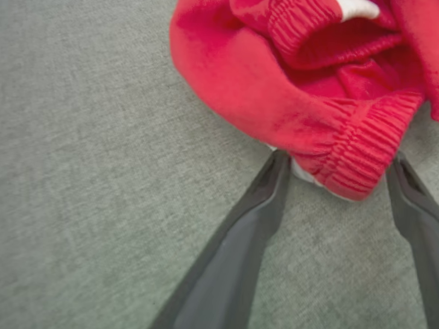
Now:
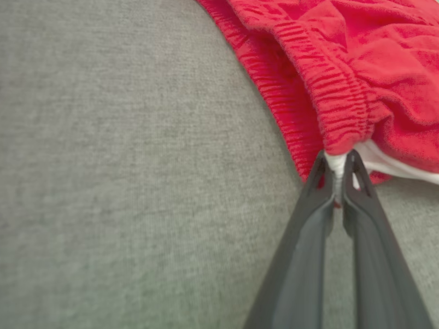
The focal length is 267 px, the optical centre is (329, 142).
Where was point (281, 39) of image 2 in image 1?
moved
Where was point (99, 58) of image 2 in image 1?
out of view
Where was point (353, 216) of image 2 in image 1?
on the gripper
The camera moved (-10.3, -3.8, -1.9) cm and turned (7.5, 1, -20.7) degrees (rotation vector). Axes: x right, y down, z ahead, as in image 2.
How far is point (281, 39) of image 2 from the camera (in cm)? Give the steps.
Same point in image 1: it moved, so can't triangulate
Estimated depth ≈ 12.0 cm
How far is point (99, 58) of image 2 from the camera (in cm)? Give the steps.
Same point in image 1: out of view, so can't triangulate
Estimated depth ≈ 10.8 cm
